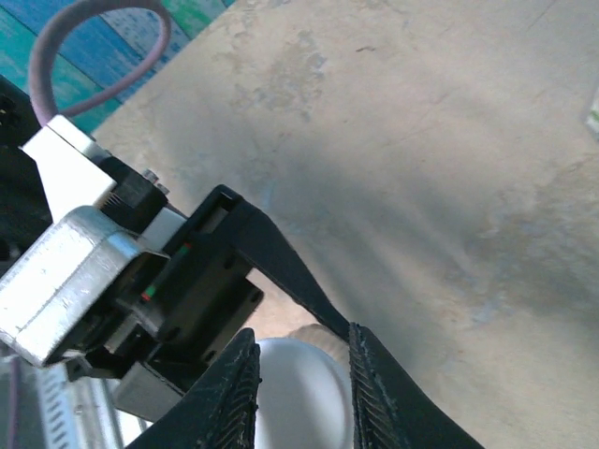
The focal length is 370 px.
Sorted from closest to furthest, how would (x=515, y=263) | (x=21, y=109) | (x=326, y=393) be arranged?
(x=326, y=393)
(x=21, y=109)
(x=515, y=263)

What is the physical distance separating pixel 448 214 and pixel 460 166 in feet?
0.15

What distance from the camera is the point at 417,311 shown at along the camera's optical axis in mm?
281

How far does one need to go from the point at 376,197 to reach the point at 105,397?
13.15 inches

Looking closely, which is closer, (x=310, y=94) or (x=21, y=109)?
(x=21, y=109)

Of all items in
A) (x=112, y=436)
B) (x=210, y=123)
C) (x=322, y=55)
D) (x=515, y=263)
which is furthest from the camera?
(x=210, y=123)

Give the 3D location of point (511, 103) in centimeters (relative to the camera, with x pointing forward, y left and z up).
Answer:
(31.5, -18.4, 10.3)

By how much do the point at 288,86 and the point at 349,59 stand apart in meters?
0.08

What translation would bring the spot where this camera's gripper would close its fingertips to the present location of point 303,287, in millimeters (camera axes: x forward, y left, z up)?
(60, 0, 5)

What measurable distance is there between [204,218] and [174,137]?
350 mm

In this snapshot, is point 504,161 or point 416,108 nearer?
point 504,161

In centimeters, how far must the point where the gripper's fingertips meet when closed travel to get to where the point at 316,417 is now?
1.8

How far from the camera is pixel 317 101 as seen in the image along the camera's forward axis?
40.4 centimetres

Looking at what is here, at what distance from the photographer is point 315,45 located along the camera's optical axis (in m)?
0.44

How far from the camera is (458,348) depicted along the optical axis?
10.28 inches

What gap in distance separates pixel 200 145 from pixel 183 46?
270 mm

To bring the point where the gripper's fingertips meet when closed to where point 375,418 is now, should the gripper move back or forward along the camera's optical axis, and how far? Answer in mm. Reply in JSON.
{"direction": "back", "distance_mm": 25}

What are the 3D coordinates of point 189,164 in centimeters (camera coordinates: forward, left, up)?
(44.8, 13.5, 7.1)

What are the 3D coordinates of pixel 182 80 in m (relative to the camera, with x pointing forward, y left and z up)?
(0.522, 0.168, 0.202)

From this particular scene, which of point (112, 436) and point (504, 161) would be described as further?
point (112, 436)

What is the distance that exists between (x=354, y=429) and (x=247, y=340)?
0.04 metres

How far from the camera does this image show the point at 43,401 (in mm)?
396

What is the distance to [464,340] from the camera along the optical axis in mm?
262

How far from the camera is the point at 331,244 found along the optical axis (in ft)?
1.09

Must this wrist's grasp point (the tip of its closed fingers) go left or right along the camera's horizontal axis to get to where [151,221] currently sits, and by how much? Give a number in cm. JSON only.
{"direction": "left", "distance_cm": 5.2}

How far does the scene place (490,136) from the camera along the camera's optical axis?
0.31 metres

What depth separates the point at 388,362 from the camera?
0.07m
